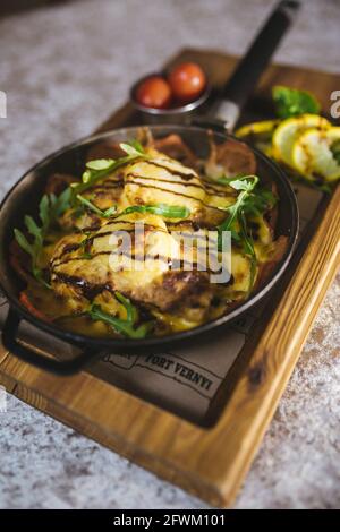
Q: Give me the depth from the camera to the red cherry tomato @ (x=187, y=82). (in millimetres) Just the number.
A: 653
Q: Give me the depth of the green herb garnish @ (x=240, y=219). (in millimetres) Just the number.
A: 515
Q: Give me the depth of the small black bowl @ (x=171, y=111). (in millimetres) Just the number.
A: 638
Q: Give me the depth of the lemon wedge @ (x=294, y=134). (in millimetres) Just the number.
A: 583
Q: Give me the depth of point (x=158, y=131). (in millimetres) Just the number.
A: 588
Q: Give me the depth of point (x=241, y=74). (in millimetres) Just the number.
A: 628
